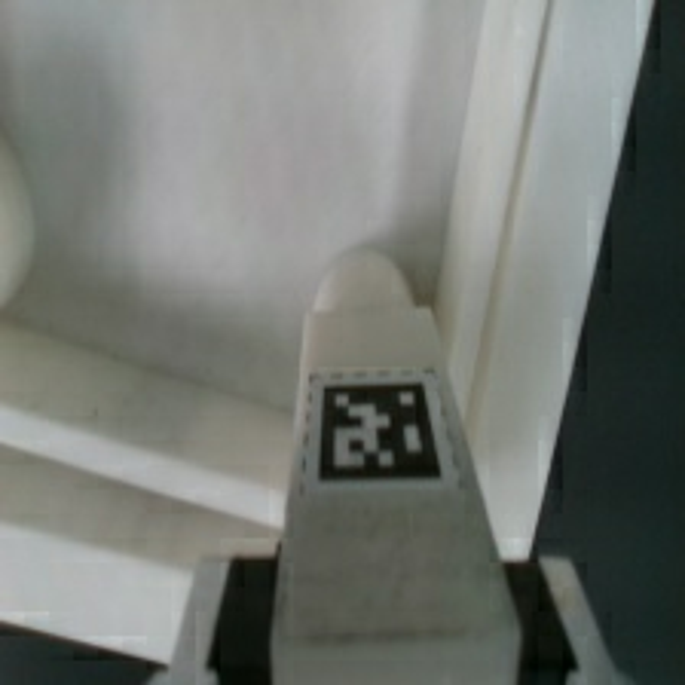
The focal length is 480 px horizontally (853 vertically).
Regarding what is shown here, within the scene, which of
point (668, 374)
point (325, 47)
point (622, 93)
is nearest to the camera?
point (622, 93)

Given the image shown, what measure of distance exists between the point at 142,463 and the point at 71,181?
1.95 inches

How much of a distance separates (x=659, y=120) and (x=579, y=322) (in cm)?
4.8

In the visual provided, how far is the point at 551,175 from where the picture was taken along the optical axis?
0.365 ft

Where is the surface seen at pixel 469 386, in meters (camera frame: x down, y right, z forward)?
(0.007, 0.031, 0.123)

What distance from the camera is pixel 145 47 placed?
0.129 metres

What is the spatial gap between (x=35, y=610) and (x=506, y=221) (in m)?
0.139

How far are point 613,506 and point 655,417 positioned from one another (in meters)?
0.022

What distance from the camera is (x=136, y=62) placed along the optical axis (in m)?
0.130

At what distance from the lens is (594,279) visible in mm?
147

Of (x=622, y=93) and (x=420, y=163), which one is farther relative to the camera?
(x=420, y=163)

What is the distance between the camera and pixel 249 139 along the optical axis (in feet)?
0.441

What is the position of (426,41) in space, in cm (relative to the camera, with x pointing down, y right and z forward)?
(-4.5, 2.1, 12.9)

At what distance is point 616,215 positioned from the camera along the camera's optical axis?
0.143 m

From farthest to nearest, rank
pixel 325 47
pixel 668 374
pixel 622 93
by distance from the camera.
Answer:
pixel 668 374
pixel 325 47
pixel 622 93

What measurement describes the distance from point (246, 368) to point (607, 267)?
0.111m

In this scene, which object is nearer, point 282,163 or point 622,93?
point 622,93

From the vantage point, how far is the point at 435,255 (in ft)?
0.468

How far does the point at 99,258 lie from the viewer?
14.1cm

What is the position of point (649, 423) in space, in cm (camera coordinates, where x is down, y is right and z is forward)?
(1.6, 9.9, 15.9)

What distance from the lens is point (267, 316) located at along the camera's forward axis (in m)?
0.146

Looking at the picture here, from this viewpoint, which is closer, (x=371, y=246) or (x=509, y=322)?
(x=509, y=322)

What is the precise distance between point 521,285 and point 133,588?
0.113 metres
